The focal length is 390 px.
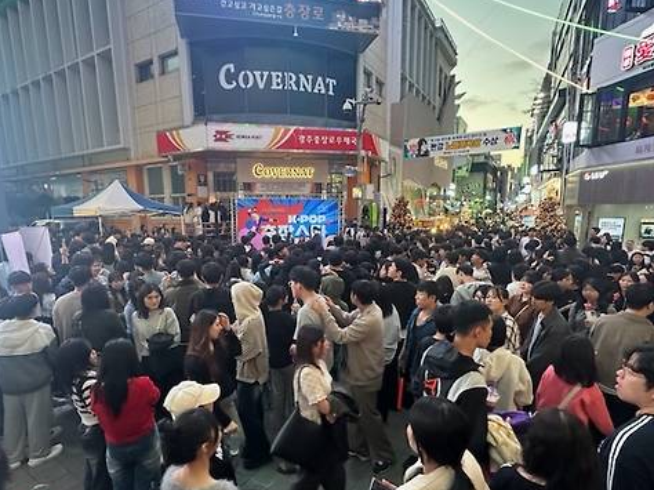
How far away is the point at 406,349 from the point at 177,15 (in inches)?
711

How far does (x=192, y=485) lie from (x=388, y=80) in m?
27.0

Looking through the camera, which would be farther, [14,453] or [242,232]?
[242,232]

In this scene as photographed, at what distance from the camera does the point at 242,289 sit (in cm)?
406

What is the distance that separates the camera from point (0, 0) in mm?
27504

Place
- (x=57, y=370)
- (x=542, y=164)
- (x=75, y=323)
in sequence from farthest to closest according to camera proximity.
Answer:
(x=542, y=164), (x=75, y=323), (x=57, y=370)

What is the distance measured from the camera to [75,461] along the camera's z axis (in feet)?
12.6

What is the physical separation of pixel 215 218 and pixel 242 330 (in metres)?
13.5

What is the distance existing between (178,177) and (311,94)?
7730 mm

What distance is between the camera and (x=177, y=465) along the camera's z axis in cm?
197

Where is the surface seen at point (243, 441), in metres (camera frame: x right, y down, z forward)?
(-0.89, 2.08, 4.02)

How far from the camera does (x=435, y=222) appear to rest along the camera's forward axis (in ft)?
77.4

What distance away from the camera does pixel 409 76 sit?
29.5m

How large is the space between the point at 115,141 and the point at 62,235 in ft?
33.7

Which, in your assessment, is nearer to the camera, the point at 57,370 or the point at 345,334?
the point at 57,370

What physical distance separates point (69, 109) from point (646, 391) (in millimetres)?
29575

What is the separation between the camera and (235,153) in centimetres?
1812

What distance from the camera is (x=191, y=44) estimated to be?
60.7 ft

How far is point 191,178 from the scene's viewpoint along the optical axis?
1842 centimetres

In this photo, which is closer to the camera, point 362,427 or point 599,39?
point 362,427

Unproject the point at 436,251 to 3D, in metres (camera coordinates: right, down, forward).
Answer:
(2.53, 0.19, 9.27)

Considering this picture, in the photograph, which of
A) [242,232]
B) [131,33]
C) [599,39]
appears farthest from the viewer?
[131,33]

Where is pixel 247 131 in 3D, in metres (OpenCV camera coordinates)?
(-3.45, -4.81, 17.19)
